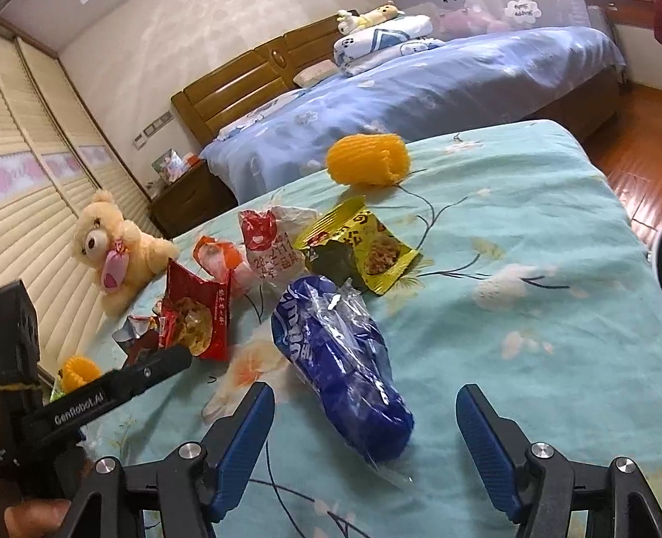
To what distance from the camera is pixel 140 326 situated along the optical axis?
274mm

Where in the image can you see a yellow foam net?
(369, 159)

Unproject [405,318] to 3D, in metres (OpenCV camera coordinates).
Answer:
(0.040, 0.026, 0.163)

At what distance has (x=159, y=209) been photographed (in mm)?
1846

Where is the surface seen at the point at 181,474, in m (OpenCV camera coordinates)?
(-0.040, 0.050, 0.062)

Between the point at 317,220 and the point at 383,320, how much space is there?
8.1 cm

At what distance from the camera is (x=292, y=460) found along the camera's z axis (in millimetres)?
133

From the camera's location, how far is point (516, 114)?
2.050ft

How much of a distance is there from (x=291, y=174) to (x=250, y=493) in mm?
455

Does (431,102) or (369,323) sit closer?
(369,323)

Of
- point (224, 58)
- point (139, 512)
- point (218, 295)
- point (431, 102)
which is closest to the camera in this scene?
point (139, 512)

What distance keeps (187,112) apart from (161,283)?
6.501 feet

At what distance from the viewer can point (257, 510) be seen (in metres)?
0.119

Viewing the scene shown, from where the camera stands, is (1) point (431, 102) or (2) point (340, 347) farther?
(1) point (431, 102)

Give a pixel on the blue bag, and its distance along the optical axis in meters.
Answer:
[341,363], 0.116 meters

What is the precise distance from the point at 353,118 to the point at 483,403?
53.5 centimetres

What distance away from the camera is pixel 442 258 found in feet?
0.610

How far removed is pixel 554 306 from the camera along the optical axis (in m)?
0.121

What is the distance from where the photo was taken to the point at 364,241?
0.607 ft
